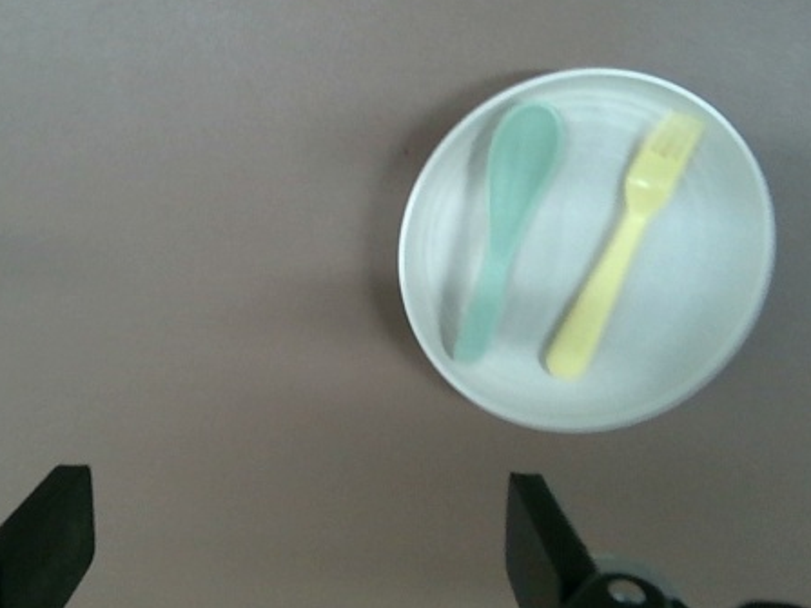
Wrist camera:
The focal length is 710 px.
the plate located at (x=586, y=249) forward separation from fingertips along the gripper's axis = 242 millimeters
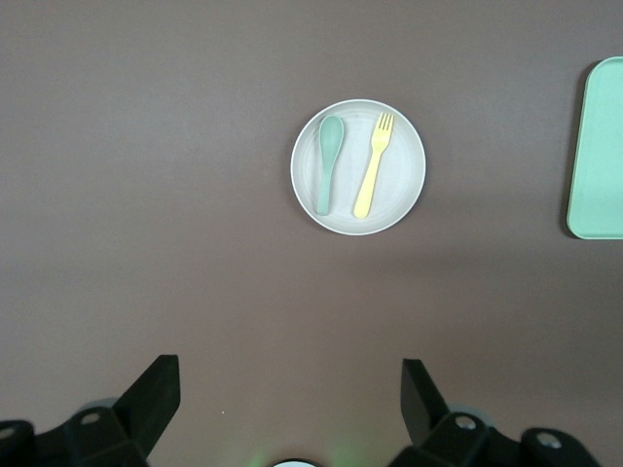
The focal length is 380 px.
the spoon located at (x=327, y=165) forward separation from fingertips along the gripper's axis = 420 millimeters
